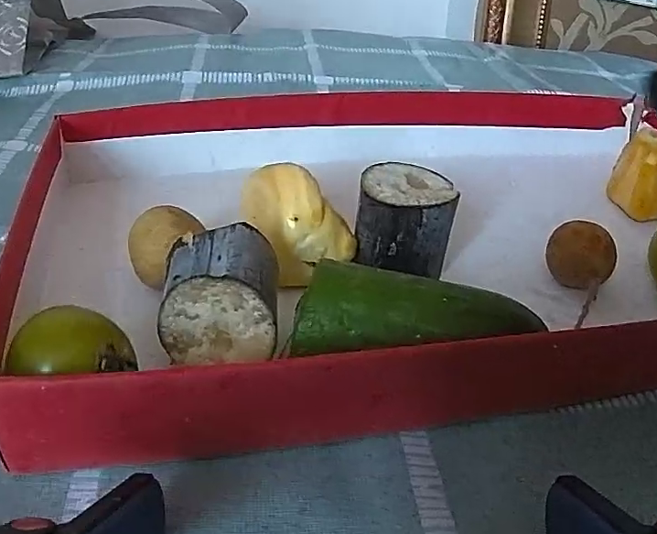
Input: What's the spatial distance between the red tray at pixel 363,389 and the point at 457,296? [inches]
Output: 1.6 inches
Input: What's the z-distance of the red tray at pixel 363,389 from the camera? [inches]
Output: 6.7 inches
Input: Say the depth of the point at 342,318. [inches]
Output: 7.1 inches
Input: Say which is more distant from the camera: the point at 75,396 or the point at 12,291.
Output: the point at 12,291
